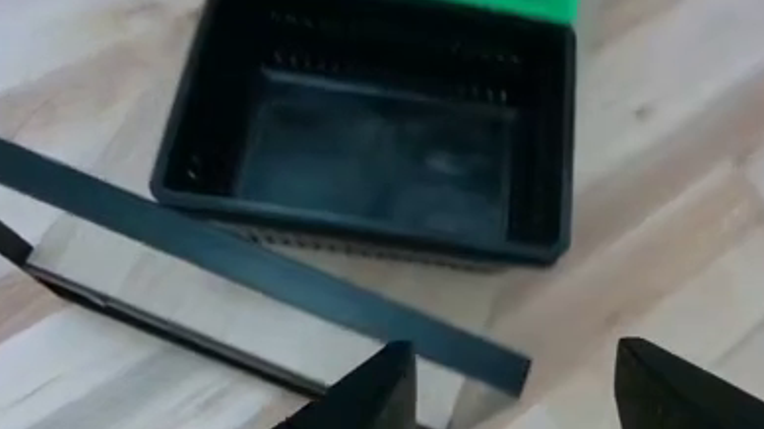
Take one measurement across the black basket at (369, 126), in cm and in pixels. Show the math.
Real span ≈ 15.9 cm
Edge pixels: (179, 91), (571, 158)
Span in the image = √((571 - 179)² + (158 - 91)²) = 398 px
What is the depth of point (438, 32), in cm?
29.0
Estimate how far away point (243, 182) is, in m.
0.298
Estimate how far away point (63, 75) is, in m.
0.359
